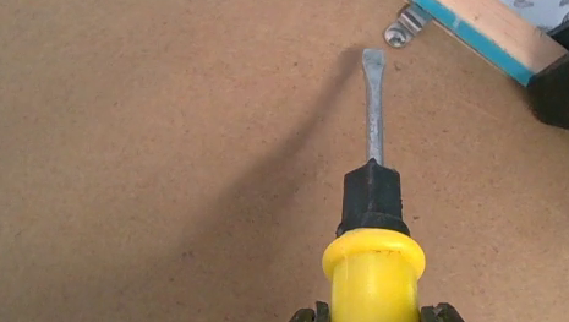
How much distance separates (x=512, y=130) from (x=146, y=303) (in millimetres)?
112

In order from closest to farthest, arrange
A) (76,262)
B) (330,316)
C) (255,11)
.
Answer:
(330,316), (76,262), (255,11)

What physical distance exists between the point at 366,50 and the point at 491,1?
4.2cm

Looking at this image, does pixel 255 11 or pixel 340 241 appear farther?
pixel 255 11

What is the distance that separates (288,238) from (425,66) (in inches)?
2.60

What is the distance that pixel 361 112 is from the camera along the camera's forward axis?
15.2cm

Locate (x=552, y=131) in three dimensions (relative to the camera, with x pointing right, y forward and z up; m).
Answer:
(0.083, 0.154, 0.009)

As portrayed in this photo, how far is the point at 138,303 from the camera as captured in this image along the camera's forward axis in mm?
136

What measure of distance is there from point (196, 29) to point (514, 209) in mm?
106

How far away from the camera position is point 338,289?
3.62 inches

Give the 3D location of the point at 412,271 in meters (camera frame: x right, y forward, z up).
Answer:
(0.023, 0.092, -0.020)

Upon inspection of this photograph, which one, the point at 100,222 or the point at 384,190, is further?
the point at 100,222

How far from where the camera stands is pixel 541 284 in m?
0.142

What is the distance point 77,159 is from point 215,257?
0.044m

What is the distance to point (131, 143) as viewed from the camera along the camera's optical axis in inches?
5.79

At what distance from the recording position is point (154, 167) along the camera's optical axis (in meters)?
0.145

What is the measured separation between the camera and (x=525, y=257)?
14.3cm

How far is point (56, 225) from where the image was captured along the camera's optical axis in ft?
0.462

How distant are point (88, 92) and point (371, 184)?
0.087 metres

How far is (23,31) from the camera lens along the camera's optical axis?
0.155m

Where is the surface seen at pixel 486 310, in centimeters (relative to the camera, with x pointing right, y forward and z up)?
(5.5, 13.9, -4.1)

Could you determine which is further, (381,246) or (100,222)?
(100,222)

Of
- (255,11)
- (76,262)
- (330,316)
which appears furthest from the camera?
(255,11)
